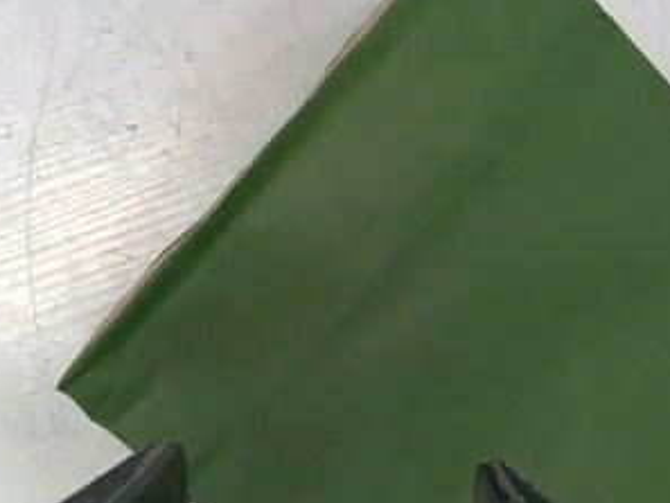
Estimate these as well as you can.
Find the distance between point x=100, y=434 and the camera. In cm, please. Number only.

37.6

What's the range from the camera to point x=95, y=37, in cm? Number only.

38.0

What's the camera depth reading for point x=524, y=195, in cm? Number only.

29.8

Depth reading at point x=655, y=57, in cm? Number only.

43.2

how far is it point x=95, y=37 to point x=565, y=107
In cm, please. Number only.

19.5

